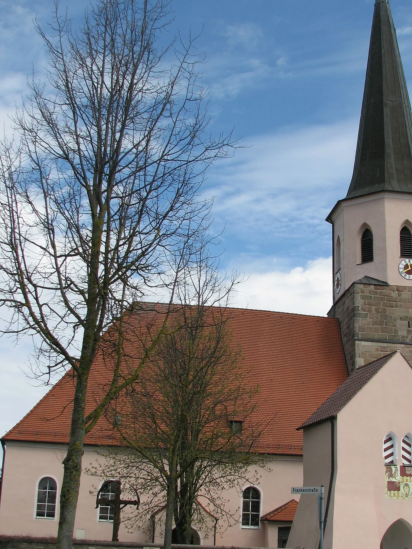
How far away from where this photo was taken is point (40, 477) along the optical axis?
25.6m

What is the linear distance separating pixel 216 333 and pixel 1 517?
40.1 feet

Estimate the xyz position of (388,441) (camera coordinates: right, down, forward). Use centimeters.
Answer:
(532, 487, 2083)

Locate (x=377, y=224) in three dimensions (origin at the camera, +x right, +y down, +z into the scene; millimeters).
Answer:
(7080, -2073, 30002)

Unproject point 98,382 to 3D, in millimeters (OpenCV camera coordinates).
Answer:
(-3462, 3497, 23296)

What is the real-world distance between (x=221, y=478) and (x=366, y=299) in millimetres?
9879

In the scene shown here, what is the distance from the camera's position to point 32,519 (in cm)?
2524

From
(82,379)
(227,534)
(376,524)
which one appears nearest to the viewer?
(82,379)

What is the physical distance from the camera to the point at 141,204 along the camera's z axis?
8879mm

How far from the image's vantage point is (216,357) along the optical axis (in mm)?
17910

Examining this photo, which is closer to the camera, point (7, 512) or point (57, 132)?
point (57, 132)

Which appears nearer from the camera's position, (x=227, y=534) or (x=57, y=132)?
(x=57, y=132)

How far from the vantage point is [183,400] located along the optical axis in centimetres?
1582

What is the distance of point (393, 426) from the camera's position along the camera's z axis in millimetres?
20868

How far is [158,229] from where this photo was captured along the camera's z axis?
8.90 metres

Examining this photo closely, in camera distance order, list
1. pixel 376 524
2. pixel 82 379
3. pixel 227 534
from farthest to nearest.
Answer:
1. pixel 227 534
2. pixel 376 524
3. pixel 82 379

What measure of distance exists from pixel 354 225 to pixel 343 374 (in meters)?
6.30

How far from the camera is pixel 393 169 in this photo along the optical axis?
3092cm

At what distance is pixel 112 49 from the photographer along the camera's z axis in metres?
9.28

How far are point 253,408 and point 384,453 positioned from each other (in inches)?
158

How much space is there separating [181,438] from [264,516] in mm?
9663

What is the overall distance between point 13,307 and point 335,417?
13.9 m

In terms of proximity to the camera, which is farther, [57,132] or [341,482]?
[341,482]
